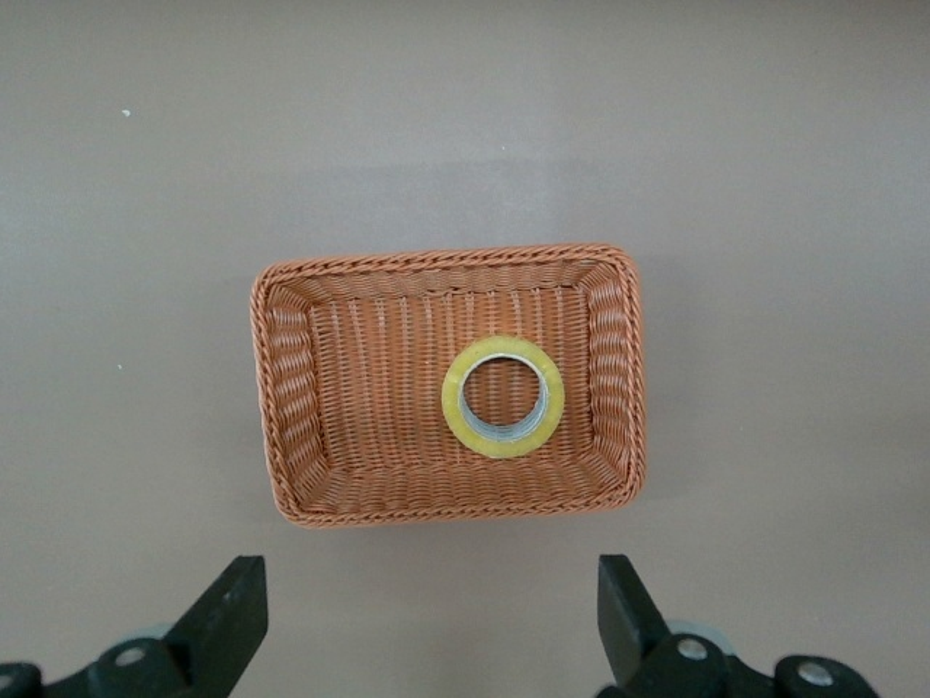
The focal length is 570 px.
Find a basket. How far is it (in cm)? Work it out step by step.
Location: (359, 335)
Edges: (260, 396), (642, 373)
Apparent size = √((642 - 260)² + (396 - 373)²) = 383 px
Actual size ≈ 33.9 cm
Depth = focal length × actual size / apparent size = 570 × 33.9 / 383 = 50.5 cm
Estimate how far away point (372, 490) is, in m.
0.542
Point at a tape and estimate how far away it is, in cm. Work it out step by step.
Location: (488, 439)
Edges: (442, 396), (564, 396)
Apparent size = 564 - 442 = 122 px
Actual size ≈ 10.9 cm
Depth = focal length × actual size / apparent size = 570 × 10.9 / 122 = 50.9 cm
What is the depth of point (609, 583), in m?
0.136
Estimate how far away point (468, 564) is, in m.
0.586
